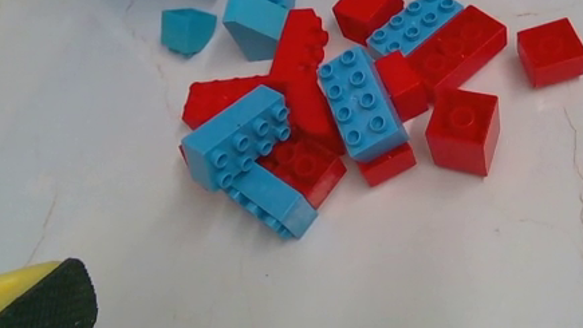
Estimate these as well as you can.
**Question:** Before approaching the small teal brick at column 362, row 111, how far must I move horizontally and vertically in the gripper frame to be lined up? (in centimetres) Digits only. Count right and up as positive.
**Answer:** [1.1, -6.9]

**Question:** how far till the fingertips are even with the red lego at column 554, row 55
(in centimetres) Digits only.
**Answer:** 22.0

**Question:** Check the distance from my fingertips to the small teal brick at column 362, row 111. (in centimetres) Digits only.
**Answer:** 21.0

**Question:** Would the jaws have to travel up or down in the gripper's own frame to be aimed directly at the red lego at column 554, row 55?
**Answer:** down

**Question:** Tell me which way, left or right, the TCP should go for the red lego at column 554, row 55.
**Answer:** right

